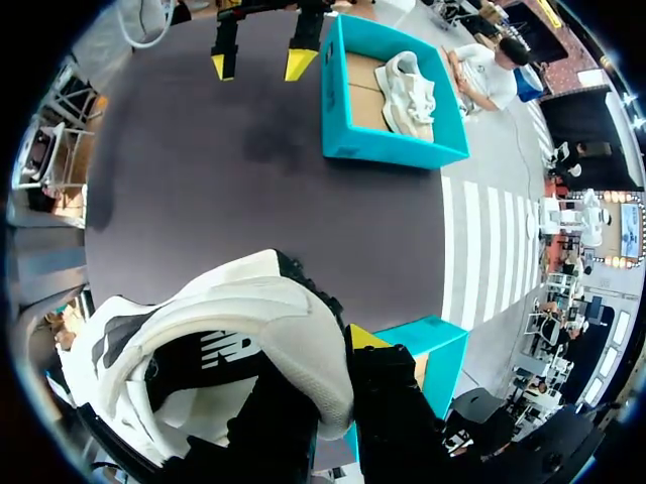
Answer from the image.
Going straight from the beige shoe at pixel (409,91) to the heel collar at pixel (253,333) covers 524 mm.
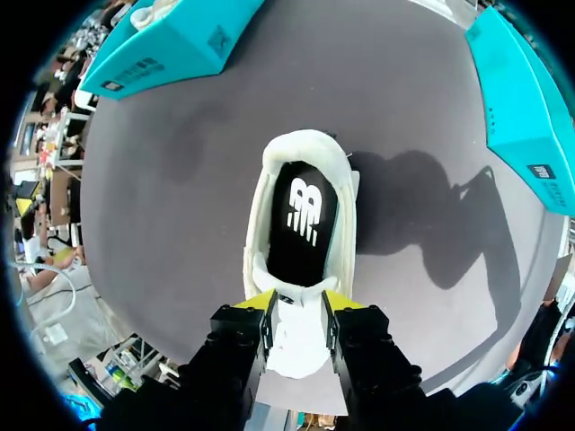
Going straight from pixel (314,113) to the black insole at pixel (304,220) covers 125 mm.
